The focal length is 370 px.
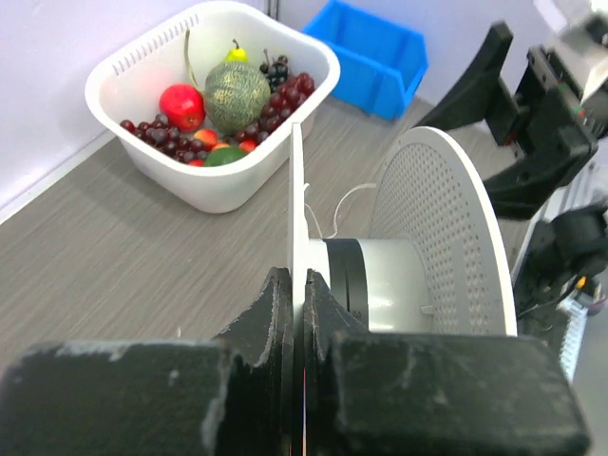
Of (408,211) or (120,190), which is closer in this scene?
(408,211)

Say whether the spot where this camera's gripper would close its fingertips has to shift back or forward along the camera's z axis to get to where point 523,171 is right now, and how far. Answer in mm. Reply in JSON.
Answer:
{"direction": "forward", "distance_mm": 130}

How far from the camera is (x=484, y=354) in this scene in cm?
3.4

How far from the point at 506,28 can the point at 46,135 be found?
0.642 metres

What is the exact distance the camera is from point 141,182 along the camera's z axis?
62.1cm

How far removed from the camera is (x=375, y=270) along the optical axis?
174 millimetres

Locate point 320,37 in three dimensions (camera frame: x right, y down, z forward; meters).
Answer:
(0.032, -0.393, 0.757)

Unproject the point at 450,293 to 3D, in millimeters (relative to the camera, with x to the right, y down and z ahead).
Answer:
(58, 25, 147)

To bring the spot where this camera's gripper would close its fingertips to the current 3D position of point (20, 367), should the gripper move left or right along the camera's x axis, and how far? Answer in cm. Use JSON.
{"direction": "left", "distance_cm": 2.2}

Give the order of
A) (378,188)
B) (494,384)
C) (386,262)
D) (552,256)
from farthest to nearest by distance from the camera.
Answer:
(552,256)
(378,188)
(386,262)
(494,384)

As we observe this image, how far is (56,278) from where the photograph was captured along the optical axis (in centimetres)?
52.6

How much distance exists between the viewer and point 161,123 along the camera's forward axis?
0.601 m

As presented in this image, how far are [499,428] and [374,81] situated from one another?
2.409 ft

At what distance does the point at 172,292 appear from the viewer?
537 mm

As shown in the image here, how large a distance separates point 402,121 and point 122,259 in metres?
0.584

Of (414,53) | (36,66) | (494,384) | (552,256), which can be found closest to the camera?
(494,384)

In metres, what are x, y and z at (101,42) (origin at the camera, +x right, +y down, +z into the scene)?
(-0.320, -0.295, 0.580)

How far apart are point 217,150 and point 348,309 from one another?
0.423 metres

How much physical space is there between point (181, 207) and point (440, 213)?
1.698 feet

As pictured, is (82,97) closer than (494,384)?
No

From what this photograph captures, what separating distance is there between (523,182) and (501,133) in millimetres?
86

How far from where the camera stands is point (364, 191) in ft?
2.180

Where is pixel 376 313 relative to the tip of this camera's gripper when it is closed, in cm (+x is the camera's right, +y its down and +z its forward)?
(3.5, 1.9, 1.7)

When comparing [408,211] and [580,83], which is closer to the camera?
[408,211]

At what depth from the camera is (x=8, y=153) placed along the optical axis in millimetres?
548

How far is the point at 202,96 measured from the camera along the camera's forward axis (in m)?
0.645

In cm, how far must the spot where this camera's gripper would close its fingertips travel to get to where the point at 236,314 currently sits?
40.6
